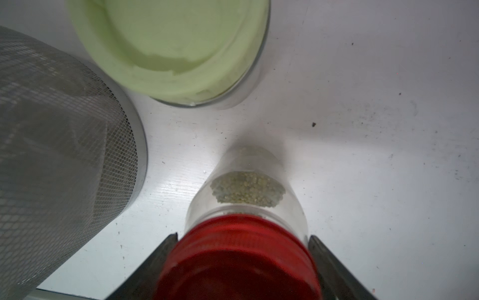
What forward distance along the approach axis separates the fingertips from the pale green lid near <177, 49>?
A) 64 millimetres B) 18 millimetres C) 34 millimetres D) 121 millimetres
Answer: B
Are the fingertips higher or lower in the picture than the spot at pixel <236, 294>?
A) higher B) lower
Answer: A
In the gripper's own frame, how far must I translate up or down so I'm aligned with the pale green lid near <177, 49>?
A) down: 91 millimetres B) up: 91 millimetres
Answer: B
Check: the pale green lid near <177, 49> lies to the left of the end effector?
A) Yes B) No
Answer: A
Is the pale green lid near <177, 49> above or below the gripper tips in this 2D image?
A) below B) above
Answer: B
